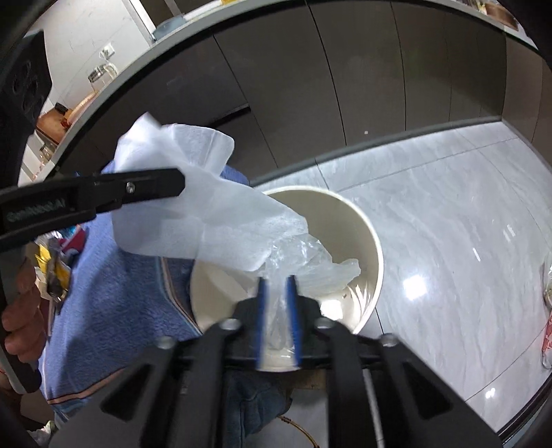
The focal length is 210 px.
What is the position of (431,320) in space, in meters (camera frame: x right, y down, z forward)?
(0.450, 0.265, 0.451)

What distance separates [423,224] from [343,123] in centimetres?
52.6

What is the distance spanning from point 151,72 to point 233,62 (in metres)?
0.304

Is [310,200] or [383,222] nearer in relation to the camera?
[310,200]

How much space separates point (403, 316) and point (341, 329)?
1.909ft

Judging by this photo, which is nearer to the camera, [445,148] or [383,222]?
[383,222]

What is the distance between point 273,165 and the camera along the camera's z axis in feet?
3.080

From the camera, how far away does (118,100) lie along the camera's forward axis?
20.94 inches

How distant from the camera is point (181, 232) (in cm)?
13.3

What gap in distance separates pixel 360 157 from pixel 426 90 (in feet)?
1.663

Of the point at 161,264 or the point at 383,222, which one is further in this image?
the point at 383,222

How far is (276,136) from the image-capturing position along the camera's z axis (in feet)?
2.701

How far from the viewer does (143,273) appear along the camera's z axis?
14.3 cm

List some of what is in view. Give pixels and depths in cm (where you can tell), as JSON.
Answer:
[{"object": "tissue", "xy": [207, 220], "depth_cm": 14.2}, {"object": "round beige trash bin", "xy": [374, 248], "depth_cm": 16.9}, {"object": "blue checked cloth", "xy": [114, 293], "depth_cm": 11.9}, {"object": "crumpled clear plastic wrapper", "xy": [310, 262]}]

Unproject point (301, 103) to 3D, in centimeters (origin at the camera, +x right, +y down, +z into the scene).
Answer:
(9.4, -48.3, 71.2)

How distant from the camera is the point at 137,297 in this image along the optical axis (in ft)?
0.423

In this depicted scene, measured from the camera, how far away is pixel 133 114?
0.603 m

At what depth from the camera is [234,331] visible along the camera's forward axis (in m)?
0.073
